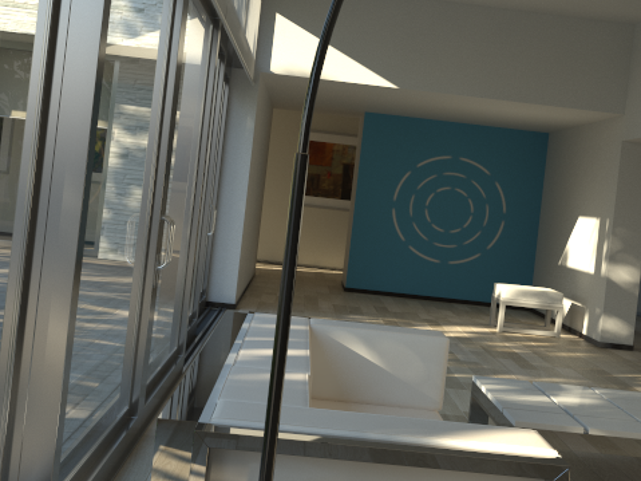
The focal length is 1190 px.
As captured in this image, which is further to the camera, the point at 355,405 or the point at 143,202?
the point at 143,202

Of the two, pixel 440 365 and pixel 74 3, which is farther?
pixel 440 365

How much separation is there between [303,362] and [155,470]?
1.00 meters

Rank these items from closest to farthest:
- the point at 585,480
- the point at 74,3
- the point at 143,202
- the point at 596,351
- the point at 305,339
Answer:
1. the point at 74,3
2. the point at 305,339
3. the point at 143,202
4. the point at 585,480
5. the point at 596,351

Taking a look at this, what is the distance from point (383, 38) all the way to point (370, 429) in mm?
8672

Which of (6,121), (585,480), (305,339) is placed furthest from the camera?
(585,480)

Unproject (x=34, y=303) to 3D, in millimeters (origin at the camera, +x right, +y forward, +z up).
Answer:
(-780, 3300, -171)

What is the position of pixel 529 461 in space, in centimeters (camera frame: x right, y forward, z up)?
(43, 244, -45)

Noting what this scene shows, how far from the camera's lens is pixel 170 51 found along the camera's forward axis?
509cm

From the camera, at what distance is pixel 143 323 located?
16.9ft

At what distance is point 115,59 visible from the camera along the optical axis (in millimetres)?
3810

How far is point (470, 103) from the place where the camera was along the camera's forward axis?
38.3ft

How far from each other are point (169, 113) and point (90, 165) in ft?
5.88

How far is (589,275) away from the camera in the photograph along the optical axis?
38.4 ft

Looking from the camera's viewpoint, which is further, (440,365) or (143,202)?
(143,202)

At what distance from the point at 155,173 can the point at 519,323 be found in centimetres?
766

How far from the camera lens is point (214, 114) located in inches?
350

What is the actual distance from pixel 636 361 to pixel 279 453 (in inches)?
329

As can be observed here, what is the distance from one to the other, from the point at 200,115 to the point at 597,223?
19.2ft

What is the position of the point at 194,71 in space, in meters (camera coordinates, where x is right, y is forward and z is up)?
(-0.66, 6.29, 0.89)

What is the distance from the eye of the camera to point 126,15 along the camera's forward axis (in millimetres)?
3915

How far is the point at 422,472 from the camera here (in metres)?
2.51

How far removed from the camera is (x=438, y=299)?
14.5m
